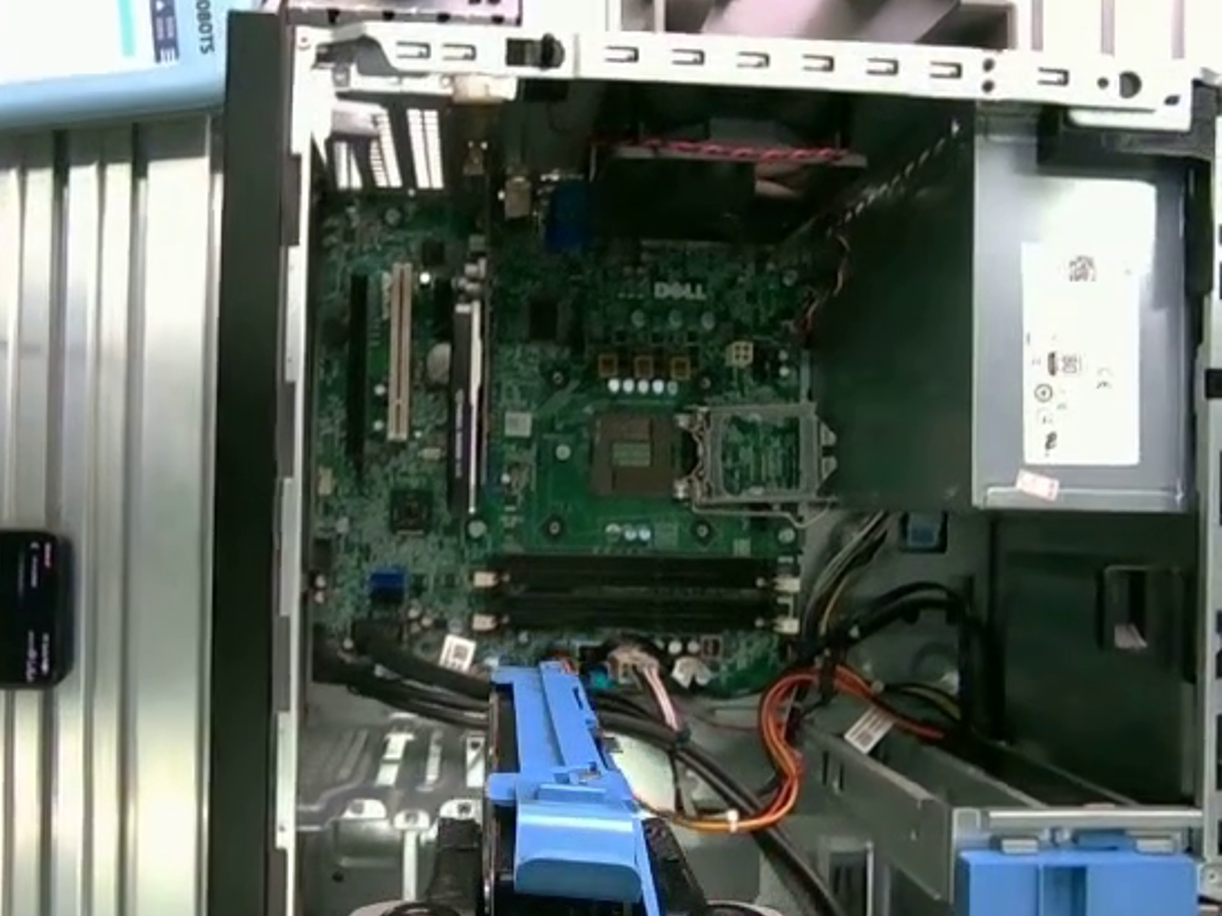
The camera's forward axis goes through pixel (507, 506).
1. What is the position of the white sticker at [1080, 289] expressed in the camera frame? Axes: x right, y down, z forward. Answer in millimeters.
[204, -77, 311]
